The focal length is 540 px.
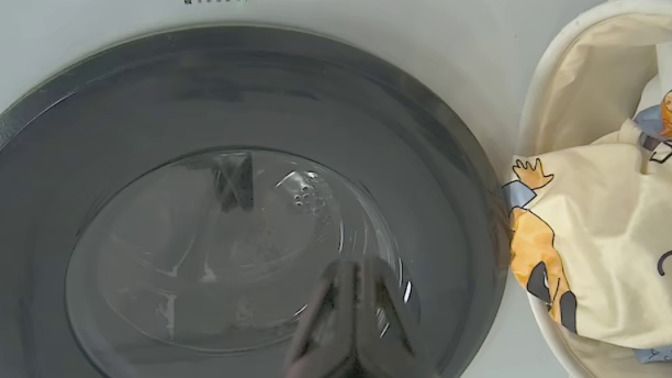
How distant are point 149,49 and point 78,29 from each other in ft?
0.202

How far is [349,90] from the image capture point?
15.35 inches

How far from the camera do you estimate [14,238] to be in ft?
1.344

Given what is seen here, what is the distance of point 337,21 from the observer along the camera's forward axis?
0.408m

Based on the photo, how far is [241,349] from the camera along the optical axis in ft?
1.887

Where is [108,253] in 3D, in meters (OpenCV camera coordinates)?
(-0.195, 0.055, 0.475)

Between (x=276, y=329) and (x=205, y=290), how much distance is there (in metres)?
0.088

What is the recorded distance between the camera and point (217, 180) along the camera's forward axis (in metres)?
0.474

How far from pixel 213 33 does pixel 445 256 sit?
0.870ft

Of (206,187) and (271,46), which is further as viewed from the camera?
(206,187)

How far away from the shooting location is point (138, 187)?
0.449 m

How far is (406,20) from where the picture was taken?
0.417 meters

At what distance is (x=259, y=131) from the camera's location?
411mm

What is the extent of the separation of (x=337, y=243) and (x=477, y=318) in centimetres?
14.9

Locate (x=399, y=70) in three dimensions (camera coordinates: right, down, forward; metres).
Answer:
(0.045, -0.085, 0.393)

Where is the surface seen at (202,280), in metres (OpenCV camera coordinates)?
(-0.127, 0.087, 0.525)

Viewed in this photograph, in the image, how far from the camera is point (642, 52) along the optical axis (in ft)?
1.284

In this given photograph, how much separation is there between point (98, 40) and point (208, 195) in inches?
5.95

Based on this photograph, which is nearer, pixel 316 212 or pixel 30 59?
pixel 30 59

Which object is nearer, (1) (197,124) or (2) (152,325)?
(1) (197,124)

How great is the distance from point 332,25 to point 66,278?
301 mm
